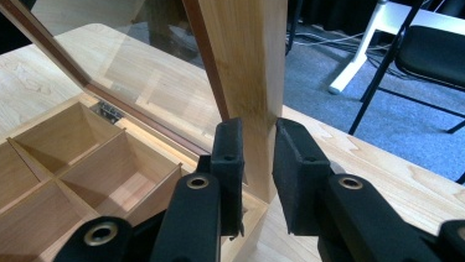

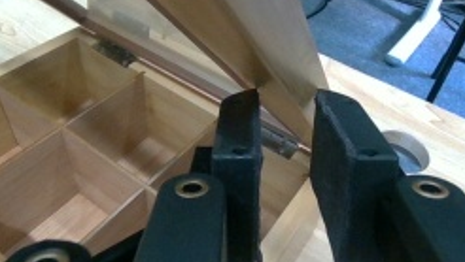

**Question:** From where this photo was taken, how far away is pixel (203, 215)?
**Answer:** Estimated at 6.6 centimetres.

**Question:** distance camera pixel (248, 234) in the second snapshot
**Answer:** Its depth is about 8.2 centimetres.

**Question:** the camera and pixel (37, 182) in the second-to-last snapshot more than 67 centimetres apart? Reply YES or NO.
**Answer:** NO

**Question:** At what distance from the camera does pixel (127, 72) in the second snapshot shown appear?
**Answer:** I'd say 30.0 centimetres.

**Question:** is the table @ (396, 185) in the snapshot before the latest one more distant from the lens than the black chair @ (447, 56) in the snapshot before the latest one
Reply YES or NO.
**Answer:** NO

